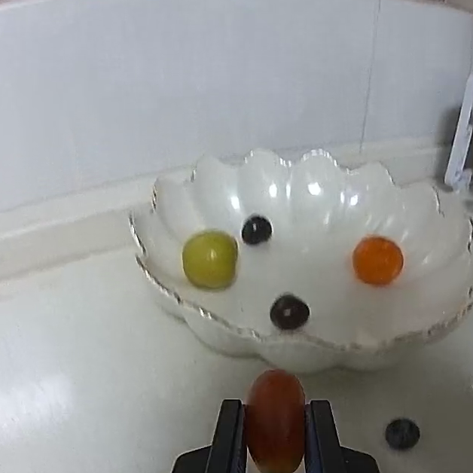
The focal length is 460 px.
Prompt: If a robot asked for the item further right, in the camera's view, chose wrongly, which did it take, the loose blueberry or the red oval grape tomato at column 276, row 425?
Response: The red oval grape tomato

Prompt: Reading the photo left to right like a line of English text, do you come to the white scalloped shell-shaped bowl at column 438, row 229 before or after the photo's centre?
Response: After

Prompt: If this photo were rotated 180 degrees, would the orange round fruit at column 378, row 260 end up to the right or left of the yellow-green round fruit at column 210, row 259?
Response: Left

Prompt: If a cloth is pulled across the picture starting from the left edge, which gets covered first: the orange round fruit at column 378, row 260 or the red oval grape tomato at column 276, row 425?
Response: The red oval grape tomato

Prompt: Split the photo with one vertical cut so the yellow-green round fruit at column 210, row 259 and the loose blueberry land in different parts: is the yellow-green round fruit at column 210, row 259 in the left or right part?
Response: Left

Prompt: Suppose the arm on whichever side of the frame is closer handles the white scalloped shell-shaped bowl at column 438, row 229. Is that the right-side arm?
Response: Yes

